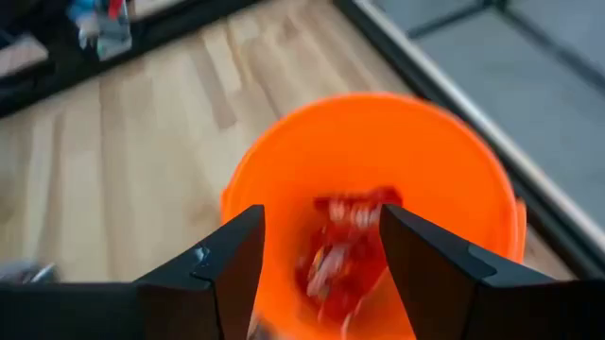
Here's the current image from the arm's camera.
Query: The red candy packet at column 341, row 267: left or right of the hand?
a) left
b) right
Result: b) right
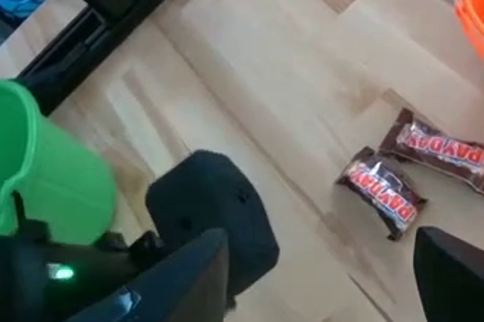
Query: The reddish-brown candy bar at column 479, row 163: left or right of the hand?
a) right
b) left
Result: a) right
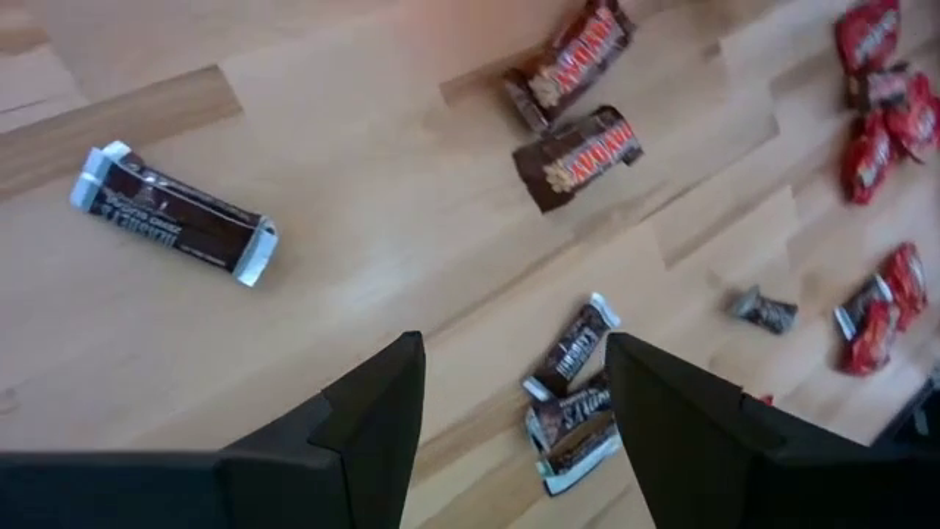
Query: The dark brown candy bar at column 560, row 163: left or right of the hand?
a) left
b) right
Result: b) right
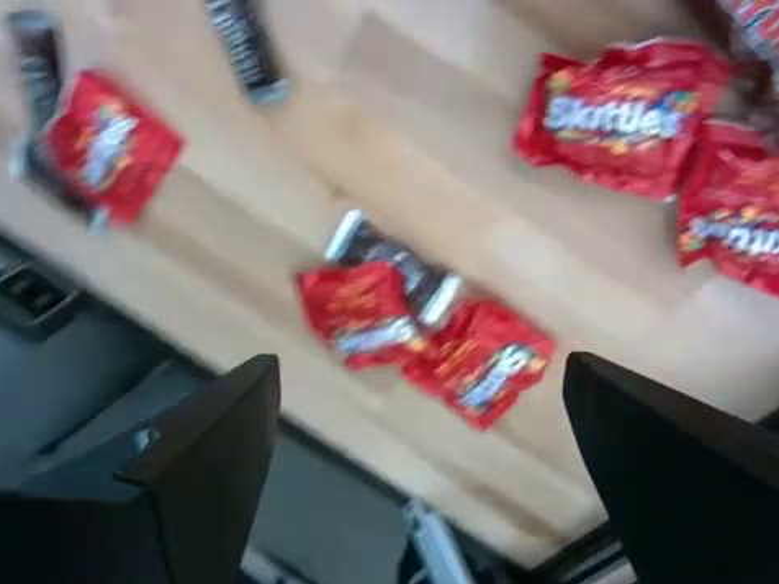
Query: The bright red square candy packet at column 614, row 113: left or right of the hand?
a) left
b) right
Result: b) right
